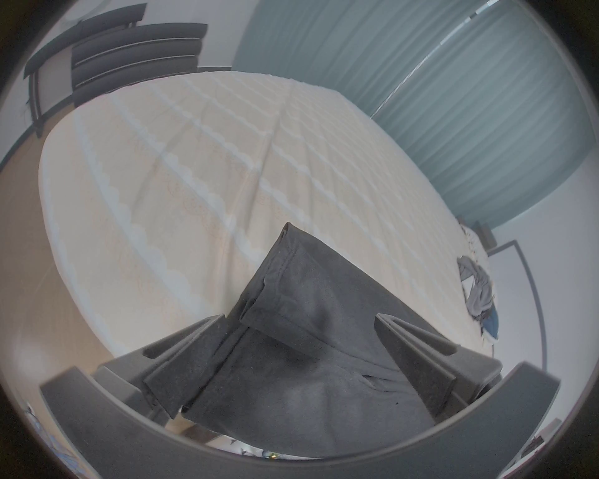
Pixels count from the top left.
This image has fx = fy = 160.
I'm trying to tell which is farther from the camera, the point at (224, 129) or the point at (387, 159). Answer: the point at (387, 159)
Which is nearest the camera out of the point at (393, 195) and the point at (245, 320)? Answer: the point at (245, 320)
What's the distance from my viewpoint to the point at (386, 142) (inches)? Answer: about 28.3 in
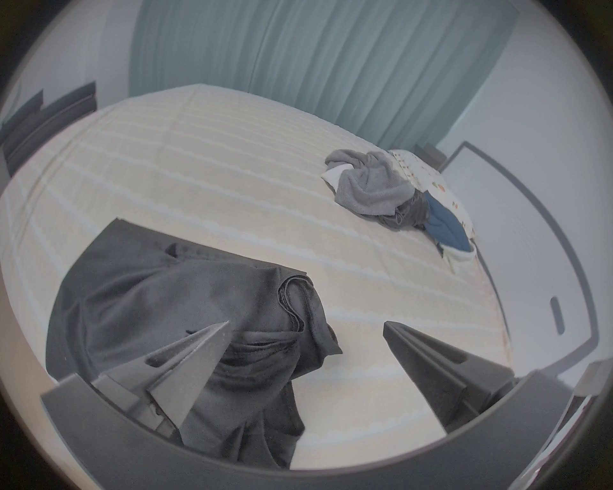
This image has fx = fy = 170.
I'm trying to tell which is farther from the camera, the point at (348, 298) or the point at (456, 224). Answer: the point at (456, 224)
Which is nearest the camera out of the point at (424, 293) and the point at (239, 342)? Answer: the point at (239, 342)
What's the distance from my viewpoint to the point at (267, 279) (inches)? Answer: about 6.9 in
